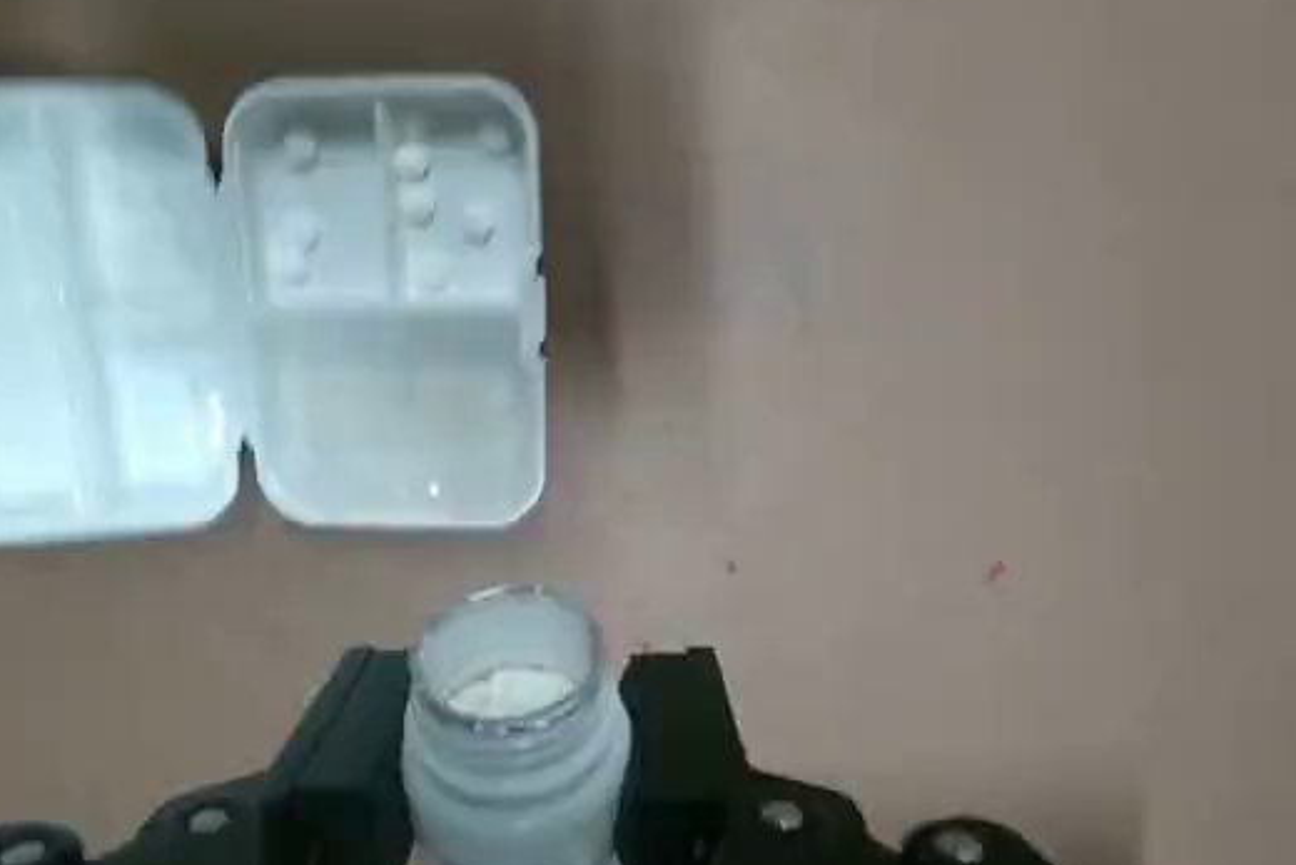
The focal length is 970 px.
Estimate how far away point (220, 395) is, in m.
0.24
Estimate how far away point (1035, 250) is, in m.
0.26
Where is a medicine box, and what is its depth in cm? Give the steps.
Pixel: (385, 422)
Opposite edges: (169, 94), (172, 530)
Apparent size = sqrt((172 - 169)^2 + (530 - 94)^2) = 436 px
Actual size ≈ 10.8 cm
Depth = focal length * actual size / apparent size = 970 * 10.8 / 436 = 24.0 cm
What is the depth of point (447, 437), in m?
0.24
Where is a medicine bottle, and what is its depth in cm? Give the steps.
Pixel: (509, 806)
Opposite edges: (405, 782), (624, 782)
Apparent size = 624 - 405 = 219 px
Actual size ≈ 2.6 cm
Depth = focal length * actual size / apparent size = 970 * 2.6 / 219 = 11.5 cm
